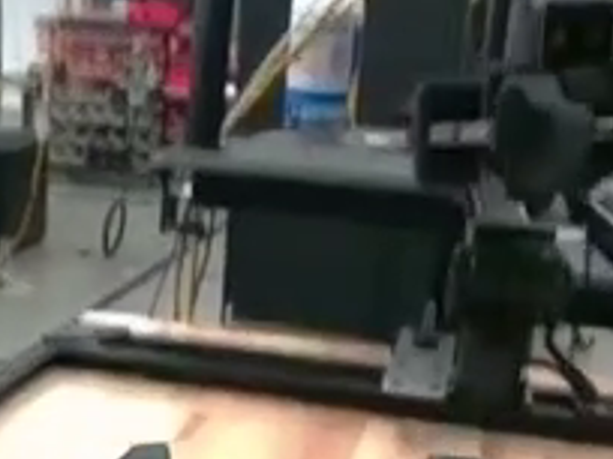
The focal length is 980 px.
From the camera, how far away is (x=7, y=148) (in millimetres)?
3994

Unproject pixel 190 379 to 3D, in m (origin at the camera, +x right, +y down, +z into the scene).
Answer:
(-0.084, 0.108, 0.685)

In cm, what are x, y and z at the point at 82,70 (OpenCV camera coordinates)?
(-105.4, -73.9, 454.7)

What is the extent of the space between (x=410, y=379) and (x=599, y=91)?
0.252 m

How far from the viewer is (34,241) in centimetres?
417.6

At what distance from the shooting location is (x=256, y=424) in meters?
0.618

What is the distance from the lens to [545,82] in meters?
0.534

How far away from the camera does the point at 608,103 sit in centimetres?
52.1

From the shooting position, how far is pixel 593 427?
2.063ft

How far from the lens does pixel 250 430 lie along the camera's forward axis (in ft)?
1.996

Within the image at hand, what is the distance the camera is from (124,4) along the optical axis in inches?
182.24

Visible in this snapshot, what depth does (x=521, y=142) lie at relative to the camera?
1.728ft

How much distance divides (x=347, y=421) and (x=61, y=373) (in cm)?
21.2

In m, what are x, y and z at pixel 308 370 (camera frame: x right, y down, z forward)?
(0.000, 0.102, 0.696)

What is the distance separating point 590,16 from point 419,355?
294 millimetres
